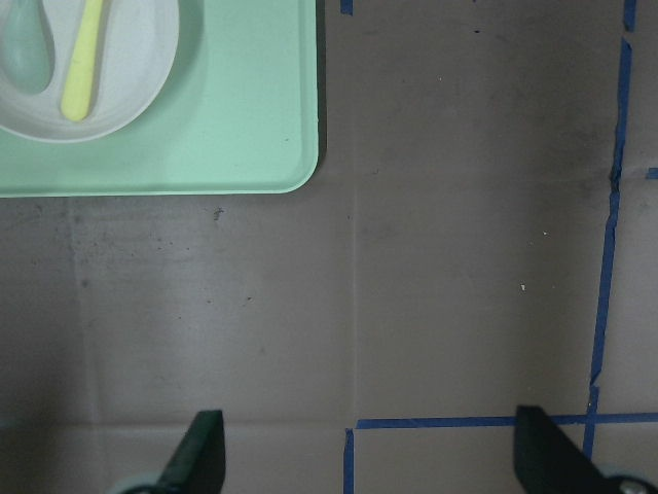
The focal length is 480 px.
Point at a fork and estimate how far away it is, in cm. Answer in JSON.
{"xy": [83, 63], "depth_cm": 38.8}
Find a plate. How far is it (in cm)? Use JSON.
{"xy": [124, 83], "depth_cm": 39.8}
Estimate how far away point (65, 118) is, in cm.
40.3
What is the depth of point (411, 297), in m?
0.441
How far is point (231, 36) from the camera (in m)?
0.393
